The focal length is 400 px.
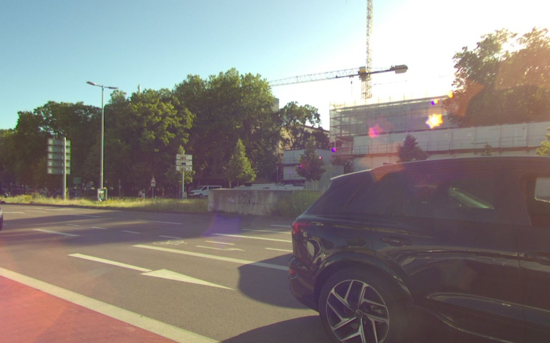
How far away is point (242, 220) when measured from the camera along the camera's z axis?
16033 millimetres

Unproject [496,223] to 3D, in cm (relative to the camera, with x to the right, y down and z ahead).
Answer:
(157, 36, 292)

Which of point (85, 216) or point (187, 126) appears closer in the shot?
point (85, 216)

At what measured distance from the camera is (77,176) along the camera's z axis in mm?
63656

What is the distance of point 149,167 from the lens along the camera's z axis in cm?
6346

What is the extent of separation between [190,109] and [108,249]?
64.2 meters

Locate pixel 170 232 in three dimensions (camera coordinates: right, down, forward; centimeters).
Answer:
(-339, 190, 1268)

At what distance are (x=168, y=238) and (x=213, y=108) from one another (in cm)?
7050

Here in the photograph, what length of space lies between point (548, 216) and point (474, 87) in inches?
2260

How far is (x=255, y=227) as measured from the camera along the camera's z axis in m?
13.5

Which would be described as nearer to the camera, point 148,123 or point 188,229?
point 188,229

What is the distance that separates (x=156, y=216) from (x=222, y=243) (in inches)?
403

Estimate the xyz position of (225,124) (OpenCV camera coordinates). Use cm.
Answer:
(-935, -834, 7352)

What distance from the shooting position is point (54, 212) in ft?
74.8

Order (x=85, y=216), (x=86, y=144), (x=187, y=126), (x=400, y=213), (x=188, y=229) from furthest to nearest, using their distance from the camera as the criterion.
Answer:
(x=86, y=144) > (x=187, y=126) > (x=85, y=216) > (x=188, y=229) > (x=400, y=213)

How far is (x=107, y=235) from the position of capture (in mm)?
11903

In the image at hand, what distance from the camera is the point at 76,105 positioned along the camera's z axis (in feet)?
245

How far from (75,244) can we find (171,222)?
581 cm

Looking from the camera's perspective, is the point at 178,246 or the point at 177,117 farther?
the point at 177,117

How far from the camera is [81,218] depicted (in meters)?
18.5

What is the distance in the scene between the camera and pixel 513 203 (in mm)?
2865

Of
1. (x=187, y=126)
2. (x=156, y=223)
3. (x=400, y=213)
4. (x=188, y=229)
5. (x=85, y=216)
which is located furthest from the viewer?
(x=187, y=126)

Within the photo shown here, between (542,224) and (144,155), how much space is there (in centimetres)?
6981
